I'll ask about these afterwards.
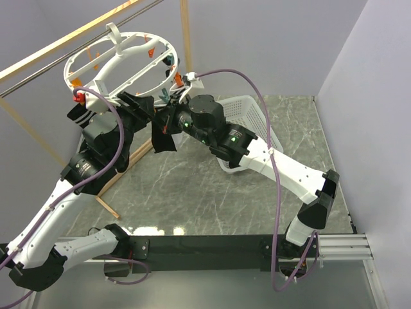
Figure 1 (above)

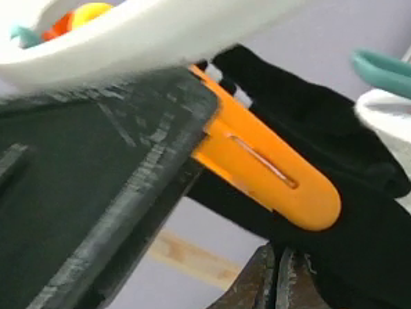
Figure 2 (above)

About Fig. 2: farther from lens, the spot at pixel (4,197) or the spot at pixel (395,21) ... spot at pixel (395,21)
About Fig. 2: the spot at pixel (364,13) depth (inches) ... 26.5
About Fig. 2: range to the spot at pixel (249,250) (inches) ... 28.9
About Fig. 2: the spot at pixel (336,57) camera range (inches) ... 26.8
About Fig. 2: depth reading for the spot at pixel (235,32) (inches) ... 4.0
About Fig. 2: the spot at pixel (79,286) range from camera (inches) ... 4.1
